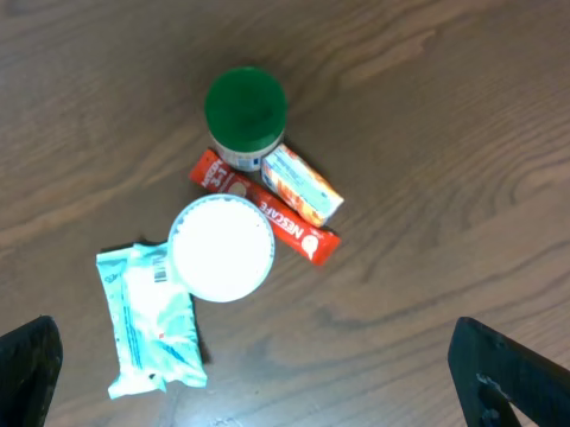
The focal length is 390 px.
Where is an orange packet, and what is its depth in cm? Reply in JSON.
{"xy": [314, 242], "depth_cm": 35.2}
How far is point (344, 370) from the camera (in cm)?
34.4
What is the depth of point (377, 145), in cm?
38.2
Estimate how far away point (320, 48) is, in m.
0.403
